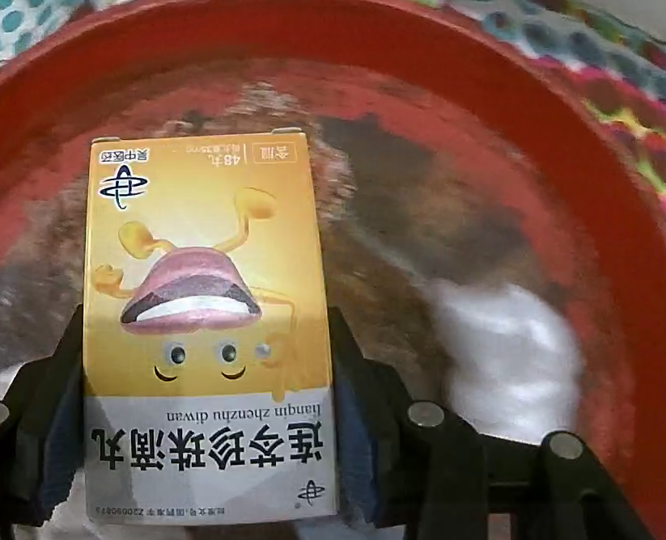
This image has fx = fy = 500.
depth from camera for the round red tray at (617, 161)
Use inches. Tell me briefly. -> Somewhere near 7.0 inches.
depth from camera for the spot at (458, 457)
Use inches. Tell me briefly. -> Somewhere near 2.9 inches.
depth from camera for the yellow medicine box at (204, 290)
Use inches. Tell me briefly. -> Somewhere near 3.9 inches.
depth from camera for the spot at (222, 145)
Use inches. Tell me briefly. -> Somewhere near 4.3 inches.
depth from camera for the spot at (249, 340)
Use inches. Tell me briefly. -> Somewhere near 3.9 inches.
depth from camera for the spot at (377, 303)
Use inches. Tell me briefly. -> Somewhere near 7.2 inches.
